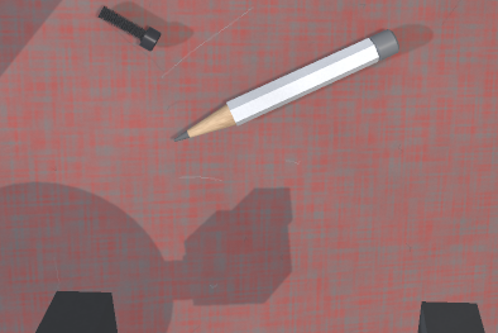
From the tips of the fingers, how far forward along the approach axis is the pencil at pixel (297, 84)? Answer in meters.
0.110 m.

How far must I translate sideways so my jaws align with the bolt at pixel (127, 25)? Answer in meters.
Left 0.056 m.

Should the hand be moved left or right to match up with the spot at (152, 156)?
Left.

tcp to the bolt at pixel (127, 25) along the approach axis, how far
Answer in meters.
0.106 m.

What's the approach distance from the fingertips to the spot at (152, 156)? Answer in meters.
0.100 m.

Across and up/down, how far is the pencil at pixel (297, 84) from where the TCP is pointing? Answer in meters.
Right 0.003 m and up 0.005 m.

